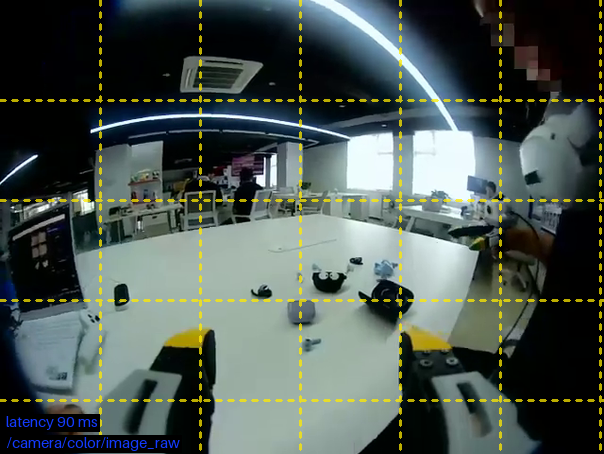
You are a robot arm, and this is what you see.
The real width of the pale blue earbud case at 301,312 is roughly 1.9 inches.
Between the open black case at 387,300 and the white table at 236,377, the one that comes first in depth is the white table.
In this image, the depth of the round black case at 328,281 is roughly 16.7 inches.
